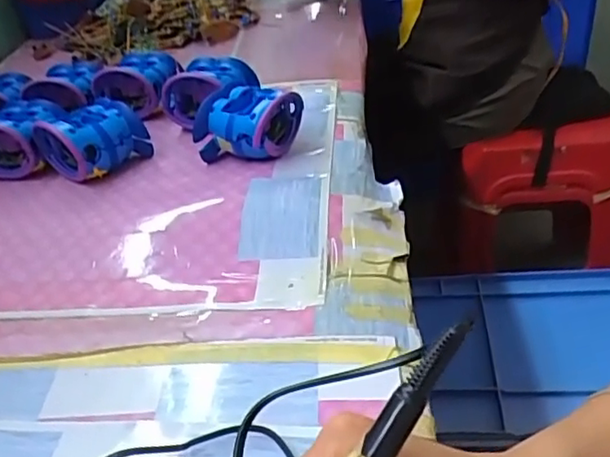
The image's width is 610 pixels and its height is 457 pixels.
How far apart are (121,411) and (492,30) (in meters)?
0.894

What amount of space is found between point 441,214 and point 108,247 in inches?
40.21

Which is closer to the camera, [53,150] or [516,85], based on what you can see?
[53,150]

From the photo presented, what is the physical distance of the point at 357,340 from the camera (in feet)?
1.447

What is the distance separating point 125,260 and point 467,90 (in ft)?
2.358

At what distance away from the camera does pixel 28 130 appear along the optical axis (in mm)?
627

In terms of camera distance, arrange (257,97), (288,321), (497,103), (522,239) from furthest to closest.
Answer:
(522,239) → (497,103) → (257,97) → (288,321)

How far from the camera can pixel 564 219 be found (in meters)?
1.616

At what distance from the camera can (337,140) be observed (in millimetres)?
657

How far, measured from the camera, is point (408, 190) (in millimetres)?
1326

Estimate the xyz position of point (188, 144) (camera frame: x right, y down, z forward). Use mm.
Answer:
(-125, -90, 665)

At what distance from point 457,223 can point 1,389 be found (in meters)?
1.205

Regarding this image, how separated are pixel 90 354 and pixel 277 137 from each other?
12.26 inches

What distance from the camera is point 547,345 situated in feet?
2.860

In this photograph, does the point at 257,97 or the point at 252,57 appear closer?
the point at 257,97

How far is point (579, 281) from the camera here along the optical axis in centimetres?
94.6

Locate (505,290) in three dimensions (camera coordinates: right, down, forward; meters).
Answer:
(0.311, 0.096, 0.957)

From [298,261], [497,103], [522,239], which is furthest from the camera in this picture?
[522,239]

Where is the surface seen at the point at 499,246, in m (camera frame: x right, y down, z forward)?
(0.504, 0.045, 1.596)

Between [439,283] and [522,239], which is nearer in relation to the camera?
[439,283]

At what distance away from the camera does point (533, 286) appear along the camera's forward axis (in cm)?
95.8

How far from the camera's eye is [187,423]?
1.302 feet

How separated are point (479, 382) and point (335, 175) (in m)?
0.401
